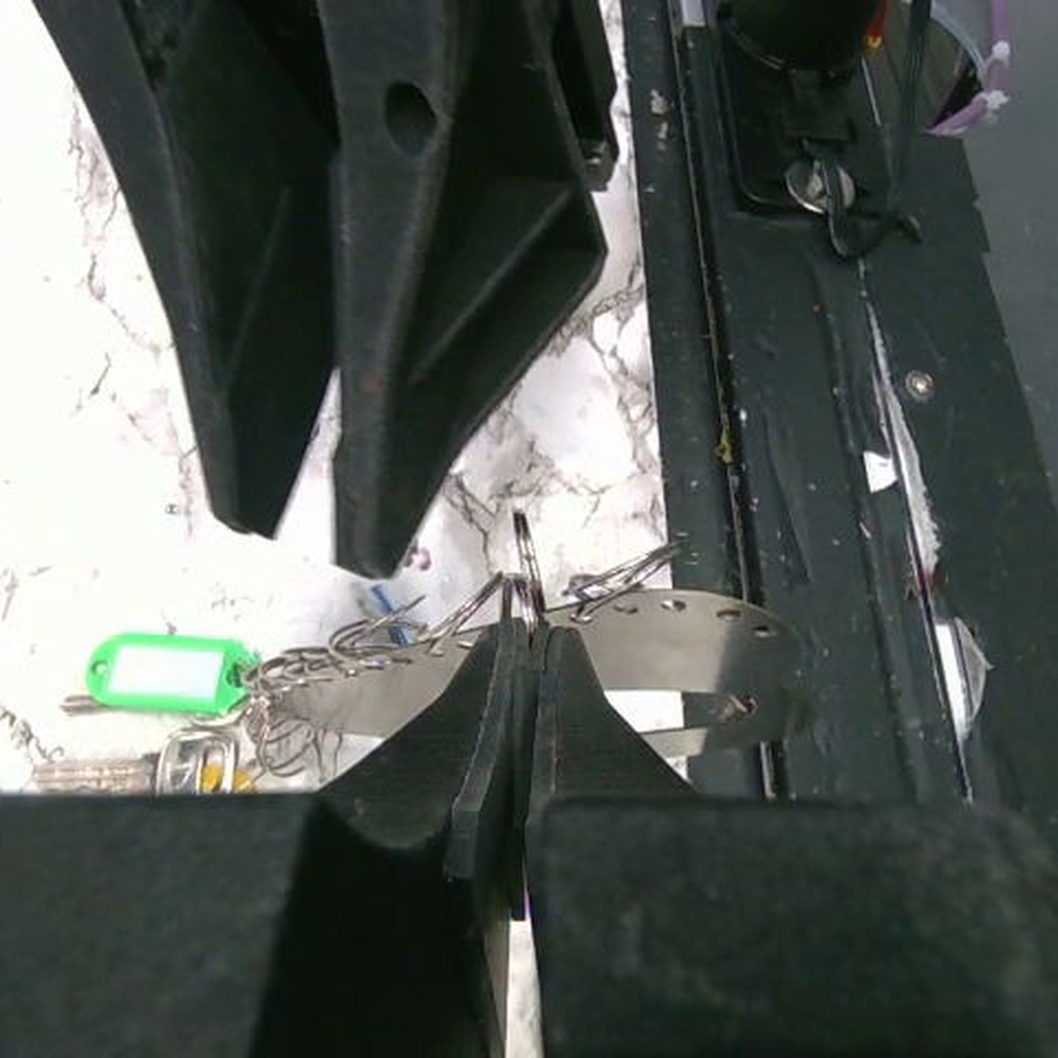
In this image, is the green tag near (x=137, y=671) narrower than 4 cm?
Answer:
Yes.
